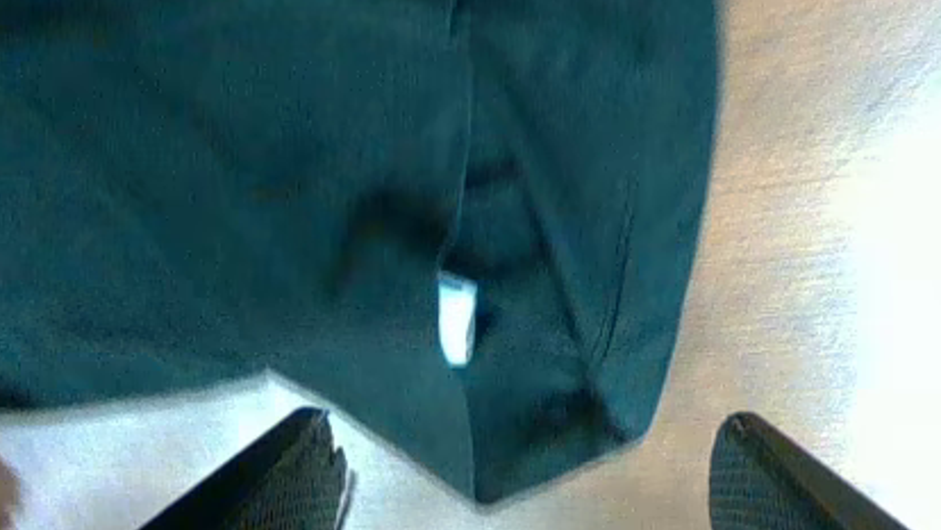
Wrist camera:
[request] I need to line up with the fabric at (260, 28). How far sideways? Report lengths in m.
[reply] 0.081 to the left
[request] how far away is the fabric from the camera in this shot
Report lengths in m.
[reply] 0.225
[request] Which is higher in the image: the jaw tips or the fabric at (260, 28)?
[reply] the fabric at (260, 28)
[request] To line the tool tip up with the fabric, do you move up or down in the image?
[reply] up
